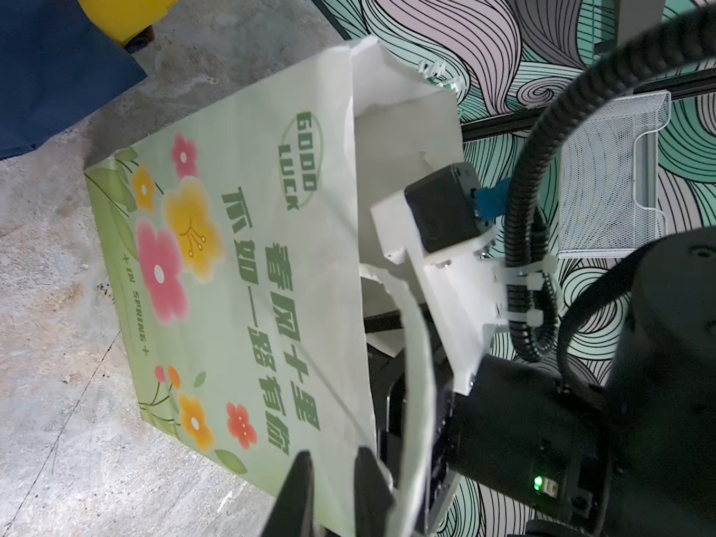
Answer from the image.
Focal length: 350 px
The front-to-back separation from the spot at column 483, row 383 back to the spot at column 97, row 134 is 109 mm.
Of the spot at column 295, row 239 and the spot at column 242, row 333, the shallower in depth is the spot at column 295, row 239.
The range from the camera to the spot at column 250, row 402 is 197 mm.
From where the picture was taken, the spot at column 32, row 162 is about 242 mm away.
